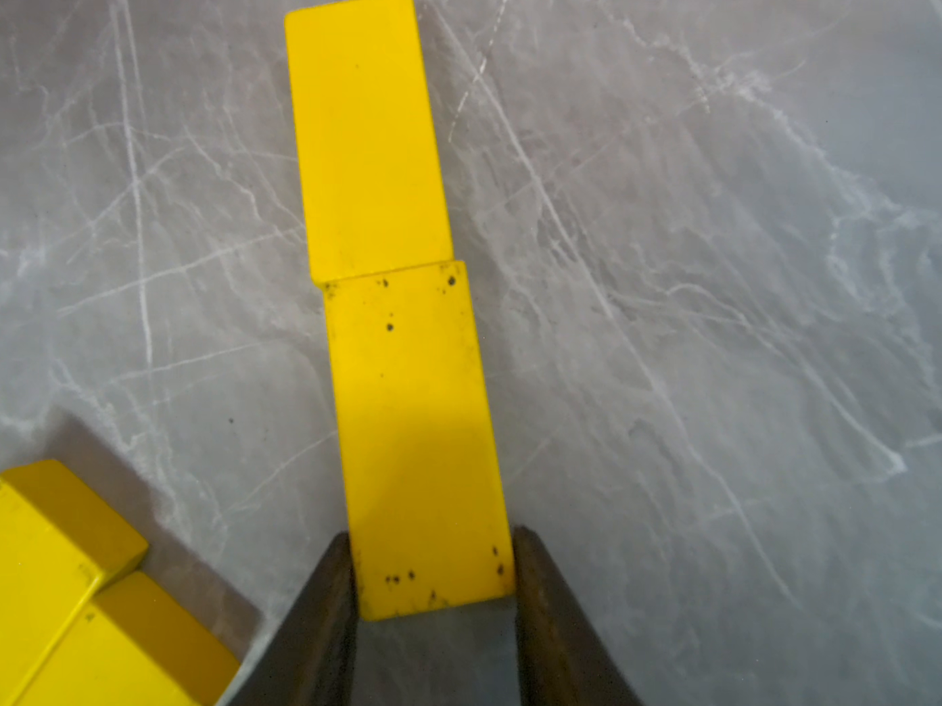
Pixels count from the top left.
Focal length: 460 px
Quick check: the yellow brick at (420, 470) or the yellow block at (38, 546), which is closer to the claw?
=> the yellow brick
